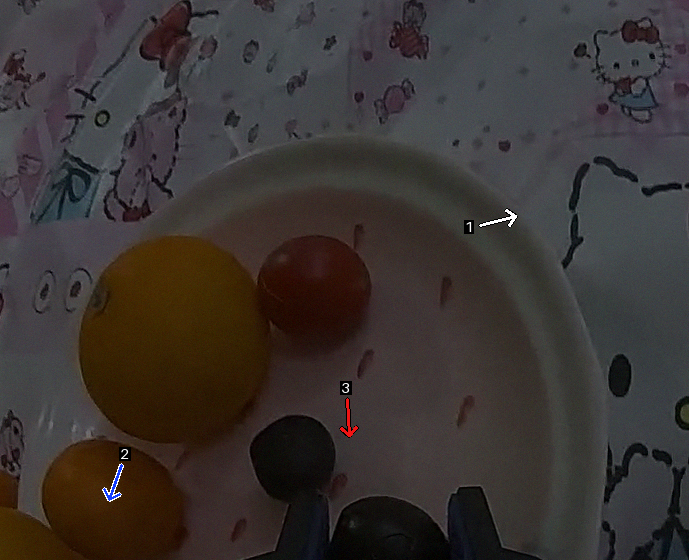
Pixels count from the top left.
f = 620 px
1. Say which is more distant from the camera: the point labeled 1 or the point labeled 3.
the point labeled 3
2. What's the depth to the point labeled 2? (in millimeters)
167 mm
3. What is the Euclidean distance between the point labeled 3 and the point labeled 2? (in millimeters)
75 mm
